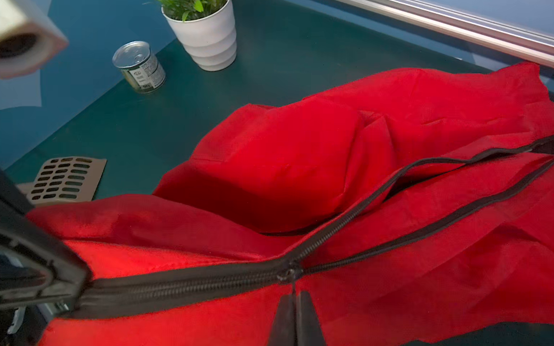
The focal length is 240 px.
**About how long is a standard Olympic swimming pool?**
About 50 metres

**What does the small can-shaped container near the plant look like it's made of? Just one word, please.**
Metal

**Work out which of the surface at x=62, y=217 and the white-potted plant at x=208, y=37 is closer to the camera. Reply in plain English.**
The surface at x=62, y=217 sits closer.

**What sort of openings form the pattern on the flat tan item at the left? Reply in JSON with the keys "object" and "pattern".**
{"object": "flat tan item", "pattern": "rows of rounded slots"}

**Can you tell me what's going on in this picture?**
A robot's gripper is positioned over a red zippered fabric item spread on a dark green surface, with a potted plant and a small can behind it.

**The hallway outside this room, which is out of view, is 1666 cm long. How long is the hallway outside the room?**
1666 cm

